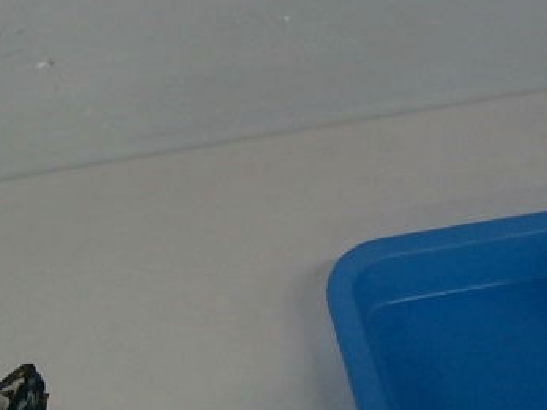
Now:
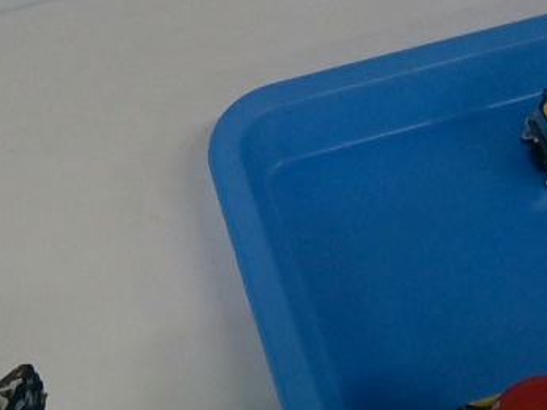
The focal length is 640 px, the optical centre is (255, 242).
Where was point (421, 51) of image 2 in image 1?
[507, 222]
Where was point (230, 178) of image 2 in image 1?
[346, 313]
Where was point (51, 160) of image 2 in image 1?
[185, 281]
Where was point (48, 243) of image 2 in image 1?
[179, 352]
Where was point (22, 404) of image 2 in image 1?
on the gripper
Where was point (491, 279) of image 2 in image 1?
out of view
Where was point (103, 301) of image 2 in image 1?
[224, 407]
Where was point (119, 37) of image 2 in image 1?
[245, 185]
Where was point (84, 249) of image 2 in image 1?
[210, 360]
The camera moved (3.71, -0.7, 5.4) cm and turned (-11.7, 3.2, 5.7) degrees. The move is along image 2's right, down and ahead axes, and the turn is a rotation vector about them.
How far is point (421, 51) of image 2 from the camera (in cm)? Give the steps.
Match in image 1: (507, 222)
Lens distortion: small
Without the rotation = (507, 222) rotated by (11.7, -3.2, -5.7) degrees = (464, 67)
Parallax in x = 464 - 421 = 43 px
Pixels from centre = 464 - 255 = 209 px
Depth = (focal length * move right - pixels from centre * move ahead) / parallax = (640 * 3.71 - 209 * 5.4) / 43 = (2374.4 - 1128.6) / 43 = 1245.8 / 43 = 29.0 cm
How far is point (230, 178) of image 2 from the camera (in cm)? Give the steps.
Match in image 1: (346, 313)
Lens distortion: small
Without the rotation = (346, 313) rotated by (11.7, -3.2, -5.7) degrees = (310, 174)
Parallax in x = 310 - 230 = 80 px
Pixels from centre = 310 - 255 = 55 px
Depth = (focal length * move right - pixels from centre * move ahead) / parallax = (640 * 3.71 - 55 * 5.4) / 80 = (2374.4 - 297) / 80 = 2077.4 / 80 = 26.0 cm
